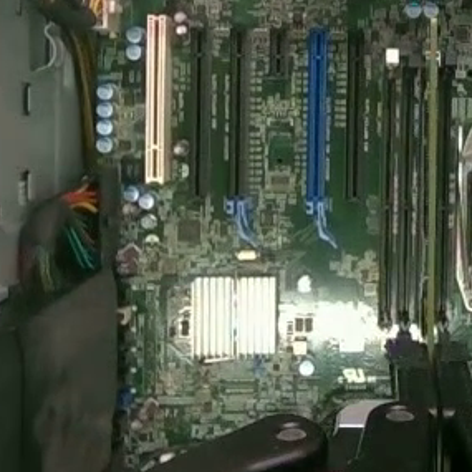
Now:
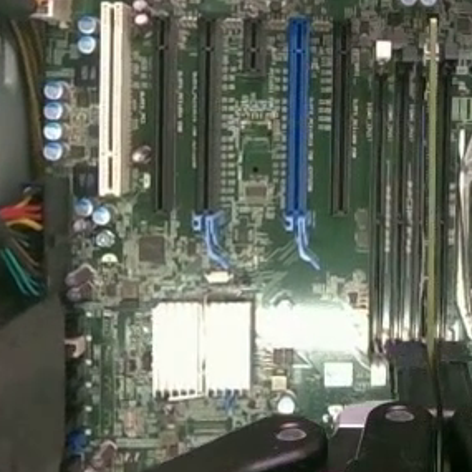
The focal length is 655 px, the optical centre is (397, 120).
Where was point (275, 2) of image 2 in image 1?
[297, 14]
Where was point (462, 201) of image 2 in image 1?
[461, 189]
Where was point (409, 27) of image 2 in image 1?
[414, 36]
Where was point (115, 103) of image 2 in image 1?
[159, 103]
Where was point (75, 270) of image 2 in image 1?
[123, 249]
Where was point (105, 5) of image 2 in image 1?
[150, 18]
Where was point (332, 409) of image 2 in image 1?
[346, 372]
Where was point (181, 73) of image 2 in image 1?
[215, 77]
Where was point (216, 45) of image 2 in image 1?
[245, 52]
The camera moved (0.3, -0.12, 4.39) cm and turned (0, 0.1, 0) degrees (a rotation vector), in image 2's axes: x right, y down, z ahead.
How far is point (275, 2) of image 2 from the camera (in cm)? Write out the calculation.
Match in image 1: (297, 14)
Lens distortion: small
Without the rotation = (297, 14) rotated by (0, -0.1, 0) degrees = (296, 14)
Disparity in x = 296 - 275 = 21 px
Pixels from centre = 296 - 397 = -101 px
Depth = (focal length * move right - pixels from centre * move ahead) / disparity = (655 * 0.3 - (-101) * 4.39) / 21 = (196.5 - (-443.39)) / 21 = 639.89 / 21 = 30.5 cm
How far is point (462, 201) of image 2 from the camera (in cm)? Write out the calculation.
Match in image 1: (461, 189)
Lens distortion: small
Without the rotation = (461, 189) rotated by (0, -0.1, 0) degrees = (460, 189)
Disparity in y = 189 - 201 = -12 px
Pixels from centre = 189 - 120 = 69 px
Depth = (focal length * move down - pixels from centre * move ahead) / disparity = (655 * (-0.12) - 69 * 4.39) / (-12) = (-78.6 - 302.91) / (-12) = -381.51 / (-12) = 31.8 cm
